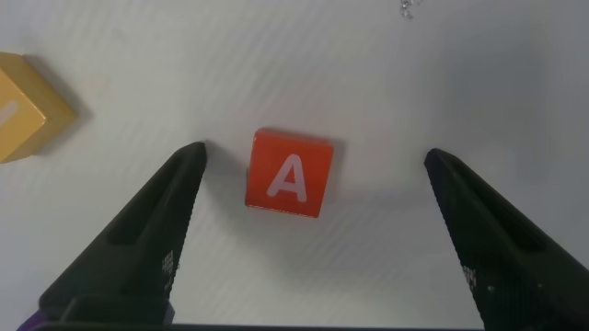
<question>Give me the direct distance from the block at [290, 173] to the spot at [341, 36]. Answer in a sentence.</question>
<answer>A string stretched from the block at [290, 173] to the spot at [341, 36] would measure 5.7 cm.</answer>
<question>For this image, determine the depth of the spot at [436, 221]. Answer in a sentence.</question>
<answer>The camera sees the spot at [436, 221] at a depth of 13.6 cm.</answer>
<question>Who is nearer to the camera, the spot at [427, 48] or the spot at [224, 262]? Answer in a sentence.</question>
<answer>Between the spot at [224, 262] and the spot at [427, 48], the nearer to the camera turns out to be the spot at [427, 48].</answer>
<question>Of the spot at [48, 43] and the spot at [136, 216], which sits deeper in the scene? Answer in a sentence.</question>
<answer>Of the spot at [48, 43] and the spot at [136, 216], the one farther from the camera is the spot at [48, 43].</answer>
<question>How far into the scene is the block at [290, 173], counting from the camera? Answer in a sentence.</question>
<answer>Measured from the camera, the block at [290, 173] is 11.2 cm away.</answer>
